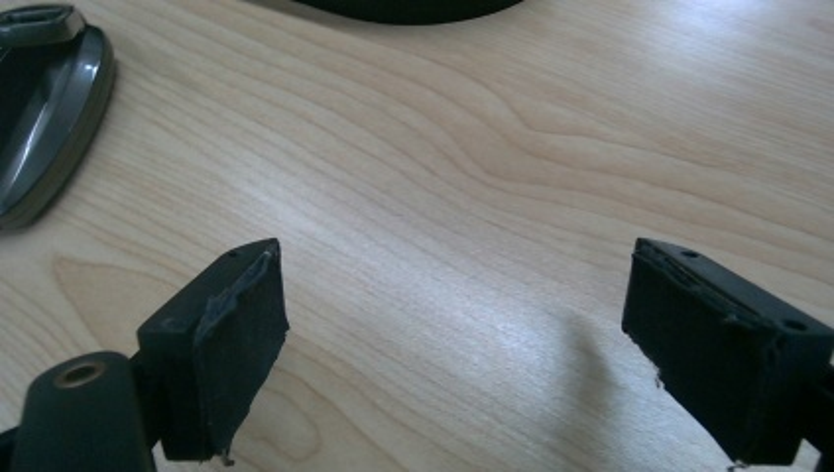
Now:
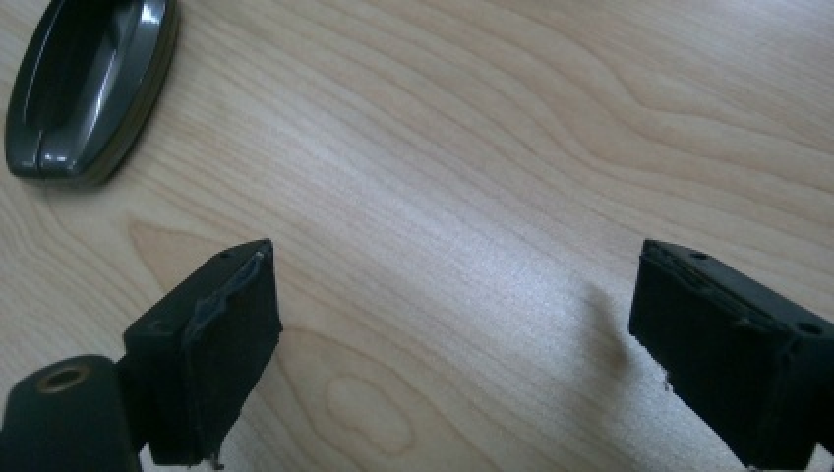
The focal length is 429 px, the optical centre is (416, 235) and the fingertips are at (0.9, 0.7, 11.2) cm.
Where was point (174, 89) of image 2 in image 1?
[106, 136]
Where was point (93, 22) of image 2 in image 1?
[29, 79]
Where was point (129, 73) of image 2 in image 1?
[60, 121]
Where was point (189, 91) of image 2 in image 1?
[121, 137]
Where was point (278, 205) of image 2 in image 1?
[199, 235]
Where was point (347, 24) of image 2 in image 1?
[270, 73]
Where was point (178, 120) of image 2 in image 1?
[108, 164]
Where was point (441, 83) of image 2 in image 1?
[353, 119]
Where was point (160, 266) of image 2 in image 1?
[81, 298]
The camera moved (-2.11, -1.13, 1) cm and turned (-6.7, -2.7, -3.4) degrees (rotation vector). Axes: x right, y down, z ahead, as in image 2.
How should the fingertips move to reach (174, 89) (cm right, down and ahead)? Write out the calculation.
Match in image 1: (106, 136)
Lens distortion: small
Without the rotation = (106, 136) rotated by (6.7, 2.7, 3.4) degrees = (133, 68)
Shift in x = 133 - 174 = -41 px
Pixels from centre = 133 - 416 = -283 px
Depth = (focal length * move right - pixels from centre * move ahead) / shift = (429 * (-2.11) - (-283) * 1) / (-41) = (-905.19 - (-283)) / (-41) = -622.19 / (-41) = 15.2 cm
Right of the camera = (x - centre x) * depth / focal length = (174 - 416) * 15.2 / 429 = -8.6 cm
Down from the camera = (y - centre y) * depth / focal length = (89 - 235) * 15.2 / 429 = -5.2 cm
From the fingertips = (right, down, depth) - fingertips = (-8.6, -5.2, 15.2) - (0.9, 0.7, 11.2) = (-9.5, -5.9, 4.0) cm
Between the fingers? no
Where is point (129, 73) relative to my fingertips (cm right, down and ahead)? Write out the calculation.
Match in image 1: (60, 121)
Lens distortion: small
Without the rotation = (60, 121) rotated by (6.7, 2.7, 3.4) degrees = (88, 50)
Shift in x = 88 - 129 = -41 px
Pixels from centre = 88 - 416 = -328 px
Depth = (focal length * move right - pixels from centre * move ahead) / shift = (429 * (-2.11) - (-328) * 1) / (-41) = (-905.19 - (-328)) / (-41) = -577.19 / (-41) = 14.1 cm
Right of the camera = (x - centre x) * depth / focal length = (129 - 416) * 14.1 / 429 = -9.4 cm
Down from the camera = (y - centre y) * depth / focal length = (73 - 235) * 14.1 / 429 = -5.3 cm
From the fingertips = (right, down, depth) - fingertips = (-9.4, -5.3, 14.1) - (0.9, 0.7, 11.2) = (-10.3, -6.0, 2.9) cm
Between the fingers? no
